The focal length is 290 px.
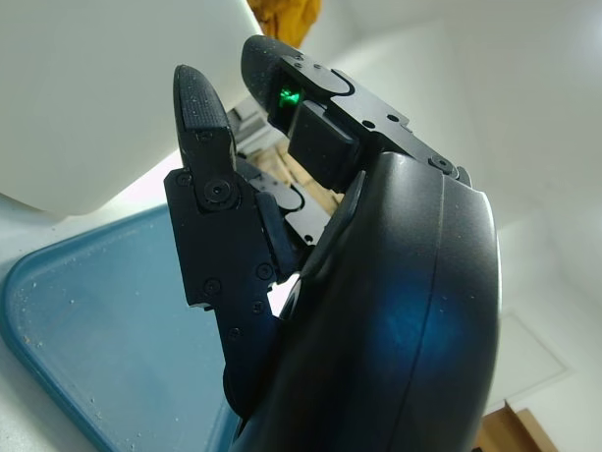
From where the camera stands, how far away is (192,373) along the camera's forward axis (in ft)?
0.69

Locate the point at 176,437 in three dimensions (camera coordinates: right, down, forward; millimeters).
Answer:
(-75, 128, 175)

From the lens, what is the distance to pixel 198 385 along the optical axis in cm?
21.1

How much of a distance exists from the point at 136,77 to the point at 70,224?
0.349 ft

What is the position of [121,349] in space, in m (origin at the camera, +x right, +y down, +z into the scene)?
(-0.107, 0.074, 0.172)

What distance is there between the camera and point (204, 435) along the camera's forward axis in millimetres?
193

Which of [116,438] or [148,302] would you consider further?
[148,302]

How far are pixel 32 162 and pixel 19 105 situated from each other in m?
0.04

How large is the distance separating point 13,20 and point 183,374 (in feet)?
0.70

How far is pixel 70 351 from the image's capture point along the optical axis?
0.477 ft

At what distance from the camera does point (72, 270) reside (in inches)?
6.63

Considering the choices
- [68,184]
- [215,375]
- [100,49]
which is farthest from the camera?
[215,375]

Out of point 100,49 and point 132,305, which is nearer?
point 100,49

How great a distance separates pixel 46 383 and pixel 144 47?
0.17 meters

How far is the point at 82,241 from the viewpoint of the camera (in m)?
0.18

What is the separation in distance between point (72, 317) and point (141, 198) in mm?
133

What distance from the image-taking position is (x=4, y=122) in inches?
5.33

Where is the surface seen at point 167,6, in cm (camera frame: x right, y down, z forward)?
(-6.1, -10.0, 12.9)

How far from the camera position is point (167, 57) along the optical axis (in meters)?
0.15

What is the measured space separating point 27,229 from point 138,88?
0.334 feet

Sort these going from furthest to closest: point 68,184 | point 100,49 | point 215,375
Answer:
1. point 215,375
2. point 68,184
3. point 100,49

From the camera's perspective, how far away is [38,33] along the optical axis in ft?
0.38

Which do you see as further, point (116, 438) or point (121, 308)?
point (121, 308)
